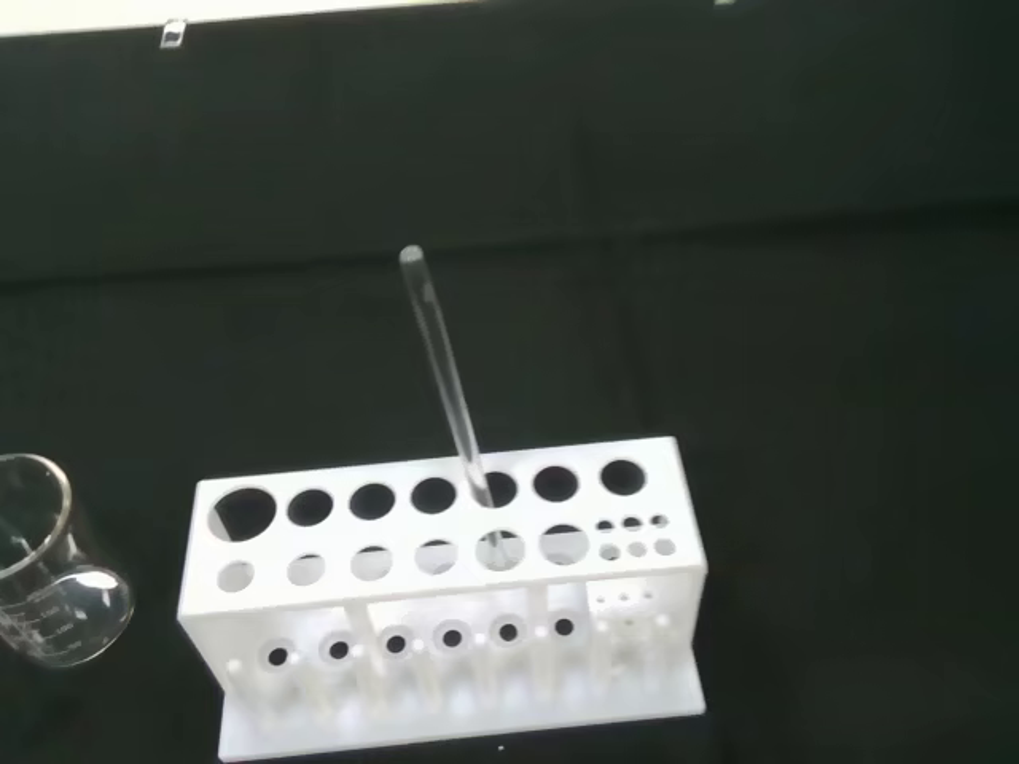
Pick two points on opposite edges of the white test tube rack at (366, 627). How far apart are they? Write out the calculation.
Real size ~ 22.6 cm
Edge pixels: (182, 624), (704, 574)
Apparent size = sqrt((704 - 182)**2 + (624 - 574)**2) = 524 px
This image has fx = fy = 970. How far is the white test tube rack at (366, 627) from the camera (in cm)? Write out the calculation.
Distance = focal length * real size / apparent size = 970 * 22.6 / 524 = 41.8 cm
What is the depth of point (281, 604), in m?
0.415
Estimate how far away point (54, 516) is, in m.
0.475
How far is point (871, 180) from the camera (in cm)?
72.4
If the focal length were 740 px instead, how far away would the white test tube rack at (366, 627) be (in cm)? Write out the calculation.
Distance = focal length * real size / apparent size = 740 * 22.6 / 524 = 31.9 cm
